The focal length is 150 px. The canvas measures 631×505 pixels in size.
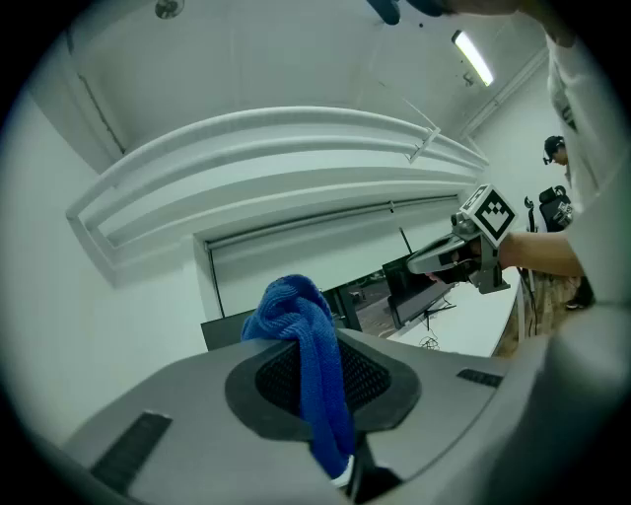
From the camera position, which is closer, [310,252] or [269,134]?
[269,134]

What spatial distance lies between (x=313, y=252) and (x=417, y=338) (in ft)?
3.072

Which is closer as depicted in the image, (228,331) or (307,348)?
(307,348)

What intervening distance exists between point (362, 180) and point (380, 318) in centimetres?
125.0

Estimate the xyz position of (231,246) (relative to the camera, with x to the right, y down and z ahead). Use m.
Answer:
(-0.679, -0.062, 1.085)

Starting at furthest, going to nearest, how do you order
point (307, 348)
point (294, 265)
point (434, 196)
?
point (434, 196) → point (294, 265) → point (307, 348)

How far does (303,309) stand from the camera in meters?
0.091

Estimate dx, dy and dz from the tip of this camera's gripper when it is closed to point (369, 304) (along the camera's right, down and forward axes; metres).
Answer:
(0.440, 0.380, 1.092)

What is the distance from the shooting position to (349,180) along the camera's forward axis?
1226mm

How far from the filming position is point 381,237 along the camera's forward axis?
1.373 m

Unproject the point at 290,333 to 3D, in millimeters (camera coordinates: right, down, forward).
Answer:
(-15, 46, 79)

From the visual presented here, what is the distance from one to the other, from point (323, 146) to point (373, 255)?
96.8 cm

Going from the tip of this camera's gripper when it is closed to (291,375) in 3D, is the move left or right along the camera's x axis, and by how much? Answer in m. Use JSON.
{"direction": "left", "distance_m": 0.024}

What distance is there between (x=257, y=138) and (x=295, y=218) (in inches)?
25.57

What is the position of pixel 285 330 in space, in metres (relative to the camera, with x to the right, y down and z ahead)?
(-0.018, 0.045, 0.080)

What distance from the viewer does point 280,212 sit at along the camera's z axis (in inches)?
41.03

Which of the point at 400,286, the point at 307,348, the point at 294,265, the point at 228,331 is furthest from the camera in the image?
the point at 294,265

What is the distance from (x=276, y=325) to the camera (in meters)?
0.083

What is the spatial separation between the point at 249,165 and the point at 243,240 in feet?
1.854

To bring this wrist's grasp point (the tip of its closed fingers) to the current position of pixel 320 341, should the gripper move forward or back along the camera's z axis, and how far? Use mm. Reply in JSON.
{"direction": "back", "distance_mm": 28}

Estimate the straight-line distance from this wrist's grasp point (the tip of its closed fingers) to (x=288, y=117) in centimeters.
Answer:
89.0

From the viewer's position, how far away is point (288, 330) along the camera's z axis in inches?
3.14

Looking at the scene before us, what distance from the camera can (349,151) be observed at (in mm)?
1135

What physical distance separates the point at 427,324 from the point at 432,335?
15.2cm

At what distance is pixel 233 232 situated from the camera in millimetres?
1048

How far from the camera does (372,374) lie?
61 millimetres

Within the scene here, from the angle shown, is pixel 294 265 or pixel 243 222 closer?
pixel 243 222
